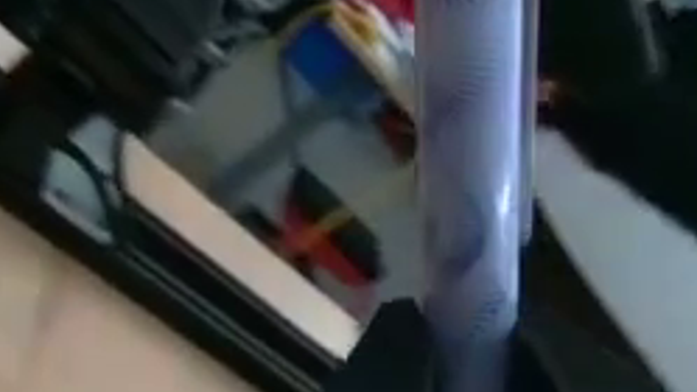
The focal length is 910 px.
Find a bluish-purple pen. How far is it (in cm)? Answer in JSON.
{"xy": [471, 9], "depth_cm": 8.9}
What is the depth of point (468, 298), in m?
0.095
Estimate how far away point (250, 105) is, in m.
3.285
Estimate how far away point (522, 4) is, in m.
0.092
